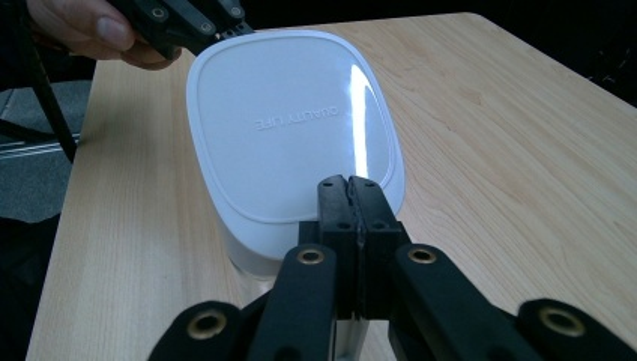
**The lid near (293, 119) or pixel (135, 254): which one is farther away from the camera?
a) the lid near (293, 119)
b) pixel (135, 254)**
b

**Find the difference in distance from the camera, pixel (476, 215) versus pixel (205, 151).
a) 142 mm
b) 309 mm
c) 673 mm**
a

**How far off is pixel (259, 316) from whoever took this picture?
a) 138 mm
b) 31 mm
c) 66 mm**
c

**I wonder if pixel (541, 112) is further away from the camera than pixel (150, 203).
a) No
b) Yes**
b

